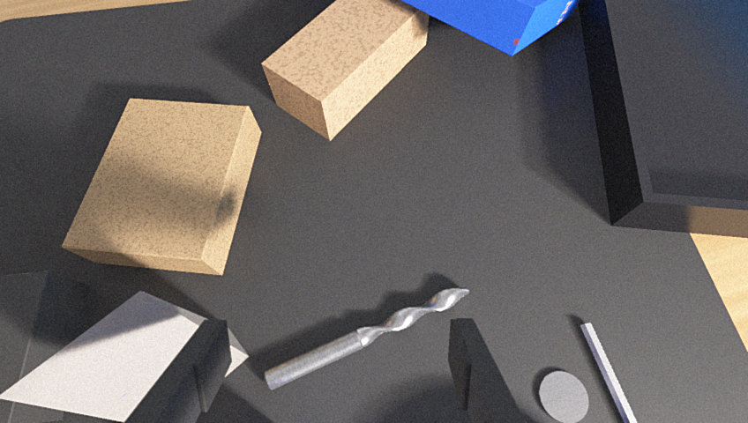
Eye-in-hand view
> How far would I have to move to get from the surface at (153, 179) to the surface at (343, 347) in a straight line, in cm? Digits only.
12.6
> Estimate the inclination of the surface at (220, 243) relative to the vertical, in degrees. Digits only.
0
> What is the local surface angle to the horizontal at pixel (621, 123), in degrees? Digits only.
90
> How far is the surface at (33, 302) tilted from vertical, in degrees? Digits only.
90
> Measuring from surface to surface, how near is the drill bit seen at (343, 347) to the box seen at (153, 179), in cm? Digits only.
5.4
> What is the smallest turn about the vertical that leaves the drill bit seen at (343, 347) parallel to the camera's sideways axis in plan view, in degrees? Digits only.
24
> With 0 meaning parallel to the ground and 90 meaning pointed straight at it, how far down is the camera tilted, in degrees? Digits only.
65
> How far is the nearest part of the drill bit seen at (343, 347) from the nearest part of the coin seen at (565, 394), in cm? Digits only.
4.9
